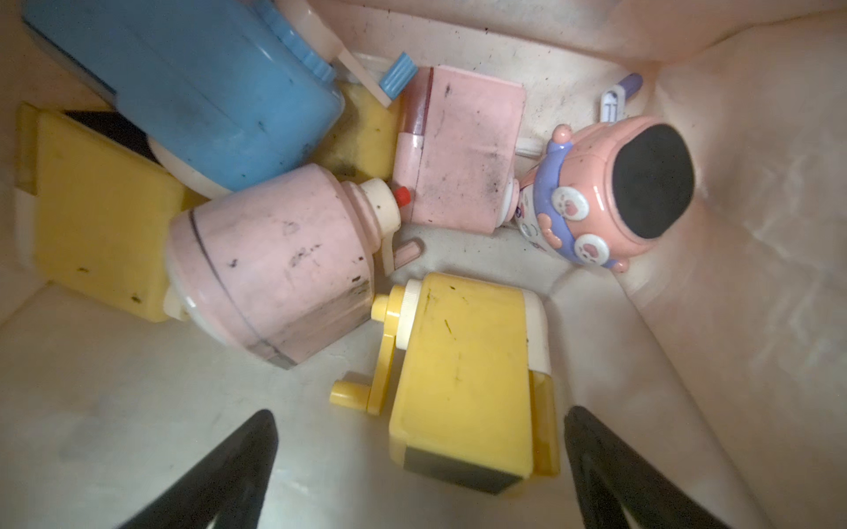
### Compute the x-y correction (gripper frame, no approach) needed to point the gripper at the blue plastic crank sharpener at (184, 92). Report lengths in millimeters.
The gripper should go 86 millimeters left and 91 millimeters up.

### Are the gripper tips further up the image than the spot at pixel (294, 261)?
No.

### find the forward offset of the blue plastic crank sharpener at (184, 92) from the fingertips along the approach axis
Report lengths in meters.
Approximately 0.058 meters.

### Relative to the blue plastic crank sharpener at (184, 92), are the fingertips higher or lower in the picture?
The fingertips are lower in the picture.

